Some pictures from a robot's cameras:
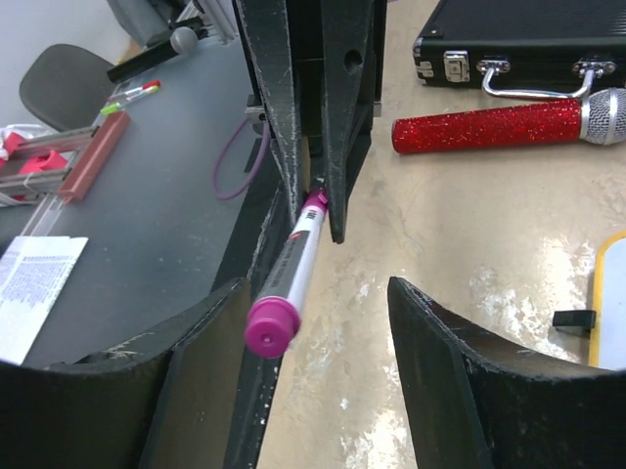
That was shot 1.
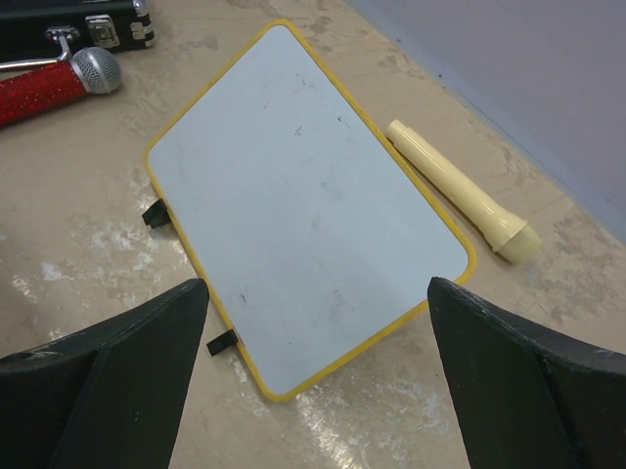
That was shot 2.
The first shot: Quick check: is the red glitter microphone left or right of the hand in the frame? right
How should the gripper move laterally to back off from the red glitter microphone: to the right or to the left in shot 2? right
